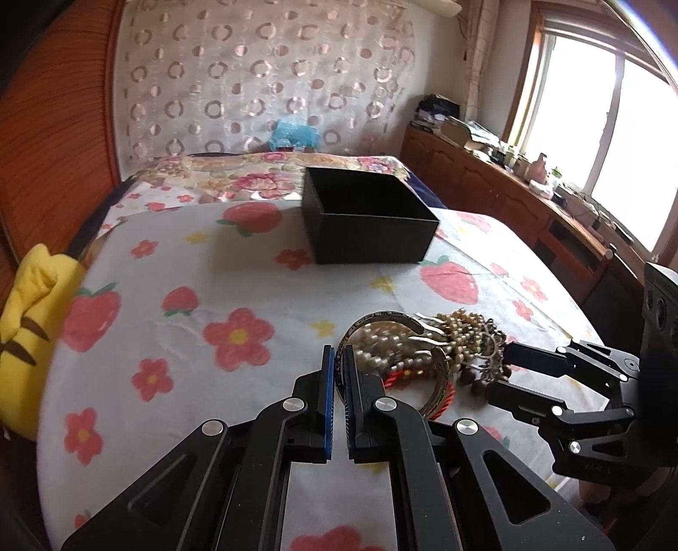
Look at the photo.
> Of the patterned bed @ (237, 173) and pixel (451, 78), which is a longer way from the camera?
pixel (451, 78)
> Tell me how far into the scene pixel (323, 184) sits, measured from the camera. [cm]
31.7 cm
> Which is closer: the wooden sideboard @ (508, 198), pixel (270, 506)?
pixel (270, 506)
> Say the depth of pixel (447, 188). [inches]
66.6 in
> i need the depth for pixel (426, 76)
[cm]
162.0 cm
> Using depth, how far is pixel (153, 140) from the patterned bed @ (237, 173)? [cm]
117.4 cm
